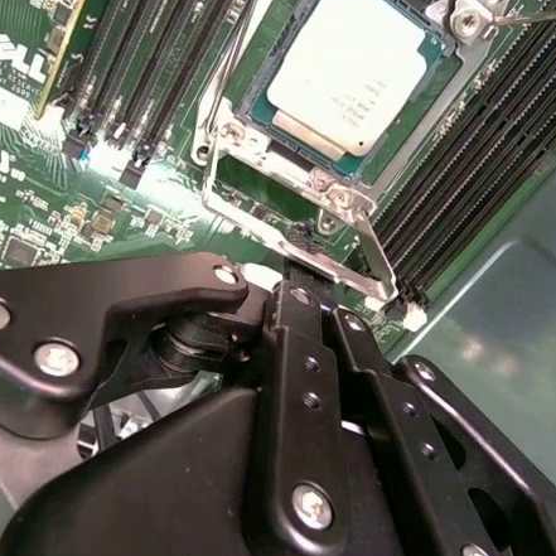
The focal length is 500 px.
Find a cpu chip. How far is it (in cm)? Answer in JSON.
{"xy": [354, 66], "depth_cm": 16.2}
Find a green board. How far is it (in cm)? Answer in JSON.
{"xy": [23, 179], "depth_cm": 18.5}
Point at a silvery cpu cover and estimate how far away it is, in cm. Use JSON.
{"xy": [241, 138], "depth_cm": 17.3}
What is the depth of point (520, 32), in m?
0.17
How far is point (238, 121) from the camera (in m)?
0.17
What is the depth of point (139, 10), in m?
0.15
